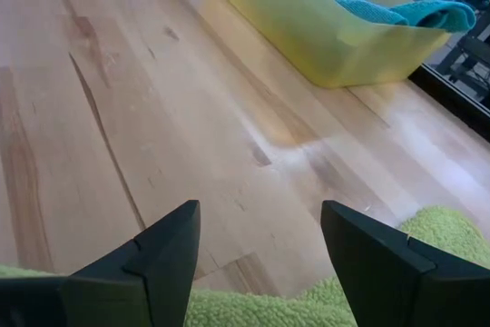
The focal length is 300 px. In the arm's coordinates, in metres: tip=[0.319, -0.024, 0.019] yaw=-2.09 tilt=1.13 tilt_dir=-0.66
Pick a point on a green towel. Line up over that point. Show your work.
Green towel: at (438, 226)
Where the gripper would land: (242, 253)
Offset right in the picture ≈ 0.130 m
Offset up in the picture ≈ 0.036 m
Picture right, in the arm's axes = (cos(yaw), sin(yaw)) = (cos(-2.09), sin(-2.09)) = (-0.496, -0.868)
Picture up, in the arm's axes = (-sin(yaw), cos(yaw)) = (0.868, -0.496)
Move = offset right × picture right + offset up × picture up = 0.130 × (-0.496, -0.868) + 0.036 × (0.868, -0.496) = (-0.033, -0.131) m
Target = tip + move = (0.319, -0.024) + (-0.033, -0.131) = (0.286, -0.155) m
Distance to move = √((-0.033)² + (-0.131)²) = 0.135 m
Lined up before the move (within 0.02 m)? 0.135 ≥ 0.02, so no
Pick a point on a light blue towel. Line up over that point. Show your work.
Light blue towel: at (436, 14)
Where the gripper would land: (242, 253)
Offset right in the picture ≈ 0.166 m
Offset up in the picture ≈ 0.220 m
Picture right, in the arm's axes = (cos(yaw), sin(yaw)) = (cos(-2.09), sin(-2.09)) = (-0.496, -0.868)
Picture up, in the arm's axes = (-sin(yaw), cos(yaw)) = (0.868, -0.496)
Move = offset right × picture right + offset up × picture up = 0.166 × (-0.496, -0.868) + 0.220 × (0.868, -0.496) = (0.109, -0.253) m
Target = tip + move = (0.319, -0.024) + (0.109, -0.253) = (0.428, -0.277) m
Distance to move = √(0.109² + (-0.253)²) = 0.275 m
Lined up before the move (within 0.02 m)? 0.275 ≥ 0.02, so no
